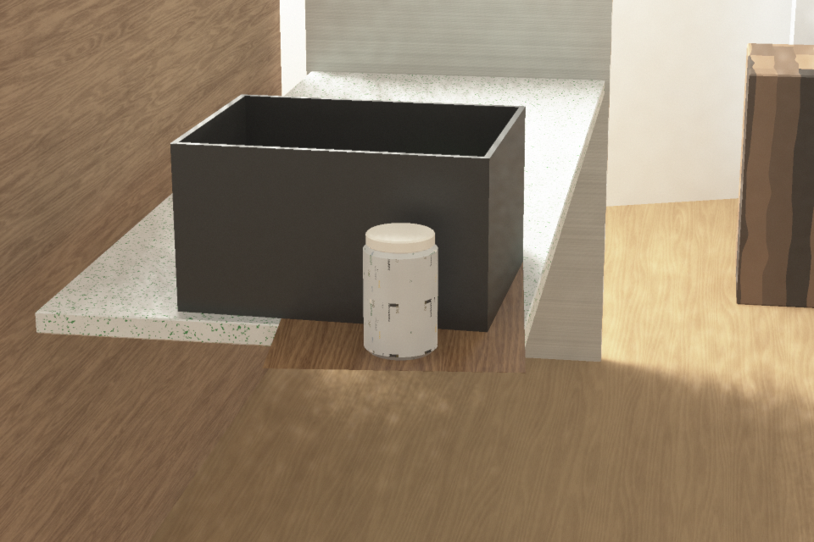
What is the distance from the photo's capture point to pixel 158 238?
2.57 meters

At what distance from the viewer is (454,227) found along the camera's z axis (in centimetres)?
214.3

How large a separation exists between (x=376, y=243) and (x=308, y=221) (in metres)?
0.16

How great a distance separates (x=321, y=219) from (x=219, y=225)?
0.437ft

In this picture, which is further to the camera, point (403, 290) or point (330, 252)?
point (330, 252)

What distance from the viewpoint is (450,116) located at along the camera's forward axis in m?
2.41

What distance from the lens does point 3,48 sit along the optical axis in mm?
2291

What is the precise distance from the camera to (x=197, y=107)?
317.6 centimetres

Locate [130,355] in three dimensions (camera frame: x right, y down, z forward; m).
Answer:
(-0.449, 0.137, 2.866)

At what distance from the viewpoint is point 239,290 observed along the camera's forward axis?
2.23 metres

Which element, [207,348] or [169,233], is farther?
[207,348]

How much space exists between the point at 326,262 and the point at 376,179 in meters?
0.13

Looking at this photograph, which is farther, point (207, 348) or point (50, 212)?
point (207, 348)

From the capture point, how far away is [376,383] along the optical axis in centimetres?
372.7

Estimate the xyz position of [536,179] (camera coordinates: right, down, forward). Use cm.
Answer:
(21.1, -15.0, 288.8)

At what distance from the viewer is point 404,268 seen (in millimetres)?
2041

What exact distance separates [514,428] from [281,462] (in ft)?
1.57
